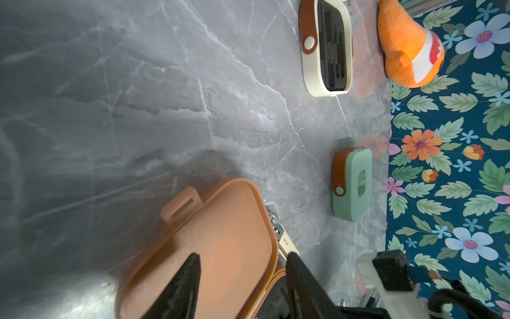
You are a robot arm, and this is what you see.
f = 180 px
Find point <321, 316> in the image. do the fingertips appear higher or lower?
The fingertips are higher in the image.
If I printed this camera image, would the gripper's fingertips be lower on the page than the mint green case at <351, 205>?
Yes.
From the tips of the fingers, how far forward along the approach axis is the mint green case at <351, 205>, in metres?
0.15 m more.
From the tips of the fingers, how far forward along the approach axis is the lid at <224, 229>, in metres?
0.03 m more.
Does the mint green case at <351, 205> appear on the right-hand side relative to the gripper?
yes
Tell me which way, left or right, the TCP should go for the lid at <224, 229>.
Confirmed: left.
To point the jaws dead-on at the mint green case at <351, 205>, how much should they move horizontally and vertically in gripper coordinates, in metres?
It's 0.16 m to the right and 0.09 m down in the gripper's frame.
